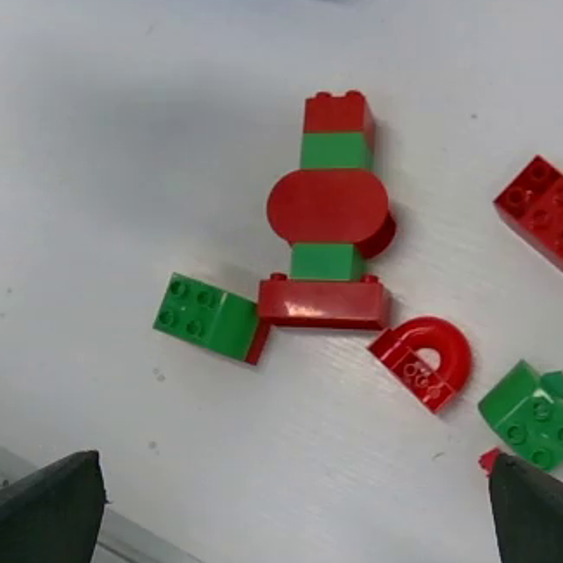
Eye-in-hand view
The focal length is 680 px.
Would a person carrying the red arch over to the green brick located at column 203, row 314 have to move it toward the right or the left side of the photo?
left
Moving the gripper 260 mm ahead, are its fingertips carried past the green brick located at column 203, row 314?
yes
